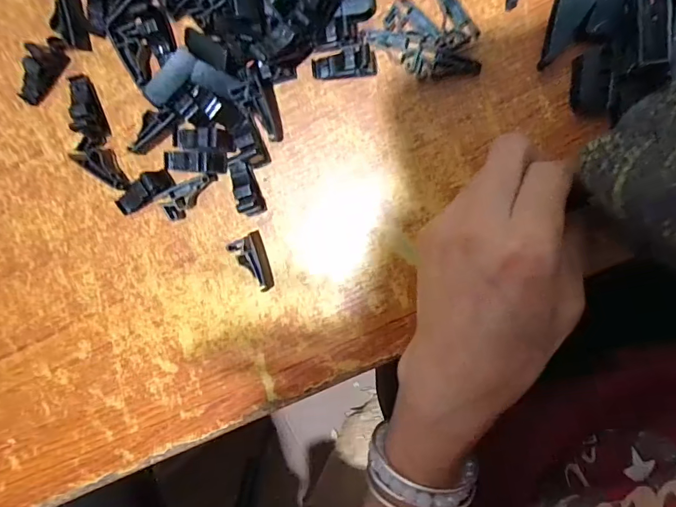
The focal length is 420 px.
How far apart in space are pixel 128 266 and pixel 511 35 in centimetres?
22.6

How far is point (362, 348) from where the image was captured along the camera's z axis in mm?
223

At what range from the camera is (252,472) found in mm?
773

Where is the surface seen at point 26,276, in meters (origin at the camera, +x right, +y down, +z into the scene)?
(-0.166, 0.012, 0.233)

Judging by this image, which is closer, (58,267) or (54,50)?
(54,50)

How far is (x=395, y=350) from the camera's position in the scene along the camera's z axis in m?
0.222

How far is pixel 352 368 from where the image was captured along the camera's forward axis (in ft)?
0.739

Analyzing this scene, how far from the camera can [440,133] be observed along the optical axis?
0.203 metres

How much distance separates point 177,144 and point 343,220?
0.091 metres

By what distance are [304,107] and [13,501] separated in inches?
10.96

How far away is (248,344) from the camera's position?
0.228 metres

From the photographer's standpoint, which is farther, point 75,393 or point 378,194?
point 75,393

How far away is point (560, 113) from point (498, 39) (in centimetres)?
4.6

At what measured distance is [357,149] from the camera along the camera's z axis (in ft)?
0.685

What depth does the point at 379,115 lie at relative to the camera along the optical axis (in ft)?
0.670

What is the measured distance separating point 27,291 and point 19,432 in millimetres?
85

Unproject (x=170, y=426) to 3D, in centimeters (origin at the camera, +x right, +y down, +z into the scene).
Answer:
(-9.4, 9.7, 24.0)

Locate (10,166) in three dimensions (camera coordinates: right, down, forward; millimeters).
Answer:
(-169, -45, 227)

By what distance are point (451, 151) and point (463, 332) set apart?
0.298 feet

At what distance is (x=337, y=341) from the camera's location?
0.224 metres
